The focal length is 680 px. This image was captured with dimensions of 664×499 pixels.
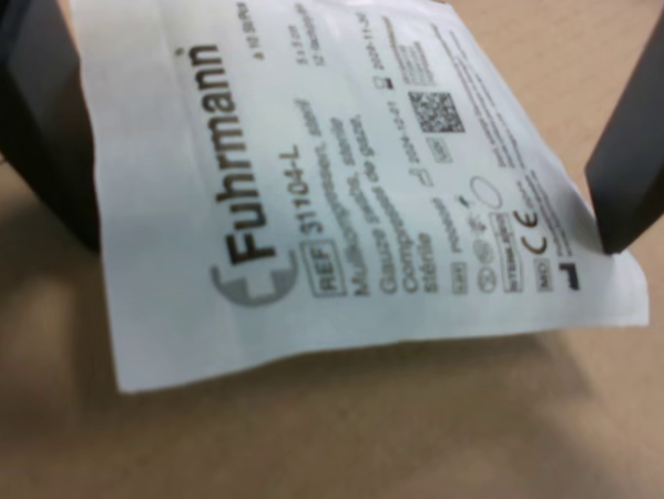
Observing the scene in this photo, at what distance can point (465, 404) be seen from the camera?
4.54 inches

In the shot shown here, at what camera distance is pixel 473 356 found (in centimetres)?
12.1

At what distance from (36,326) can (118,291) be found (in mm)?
25

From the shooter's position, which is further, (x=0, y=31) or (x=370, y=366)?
(x=370, y=366)

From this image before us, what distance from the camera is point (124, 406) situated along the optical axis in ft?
0.320

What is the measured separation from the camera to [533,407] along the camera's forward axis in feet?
0.389

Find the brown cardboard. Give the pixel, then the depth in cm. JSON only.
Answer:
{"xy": [338, 444], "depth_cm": 10.5}

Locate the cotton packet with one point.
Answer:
(350, 191)

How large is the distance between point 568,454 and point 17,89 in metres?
0.099

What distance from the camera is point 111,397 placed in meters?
0.098

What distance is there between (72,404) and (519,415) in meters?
0.071

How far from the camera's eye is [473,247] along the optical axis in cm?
9.7

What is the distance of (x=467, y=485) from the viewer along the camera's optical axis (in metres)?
0.107

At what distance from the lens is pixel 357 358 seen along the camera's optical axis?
0.114 m

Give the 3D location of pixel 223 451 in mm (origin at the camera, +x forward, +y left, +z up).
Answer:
(99, 16, -29)

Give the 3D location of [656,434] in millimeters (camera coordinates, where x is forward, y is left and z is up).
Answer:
(123, -58, -33)

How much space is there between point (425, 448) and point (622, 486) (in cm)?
3.5

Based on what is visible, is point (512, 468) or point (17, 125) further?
point (512, 468)
